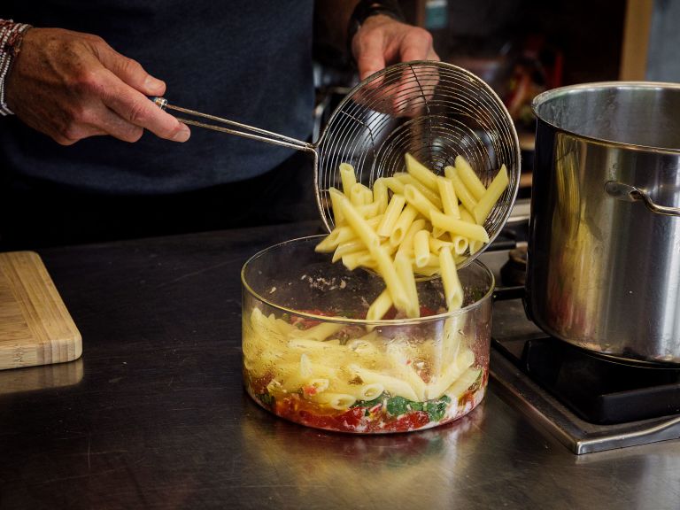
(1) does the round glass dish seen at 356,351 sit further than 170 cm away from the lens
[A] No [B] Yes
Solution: A
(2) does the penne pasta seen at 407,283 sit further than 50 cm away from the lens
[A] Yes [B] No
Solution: A
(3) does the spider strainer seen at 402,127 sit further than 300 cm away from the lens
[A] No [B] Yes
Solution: A
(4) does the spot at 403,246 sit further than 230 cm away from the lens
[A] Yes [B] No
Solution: B
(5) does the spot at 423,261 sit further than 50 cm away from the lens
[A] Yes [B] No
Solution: A
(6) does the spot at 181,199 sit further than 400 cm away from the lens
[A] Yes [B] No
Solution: B
